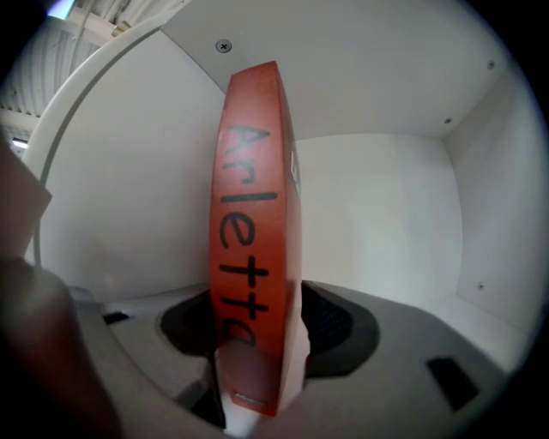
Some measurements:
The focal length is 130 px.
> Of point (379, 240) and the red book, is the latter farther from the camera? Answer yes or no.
no
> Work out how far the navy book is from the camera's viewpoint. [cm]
not in this picture
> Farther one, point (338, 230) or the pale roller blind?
pale roller blind not visible
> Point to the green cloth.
not in view
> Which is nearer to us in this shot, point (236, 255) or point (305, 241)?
point (236, 255)
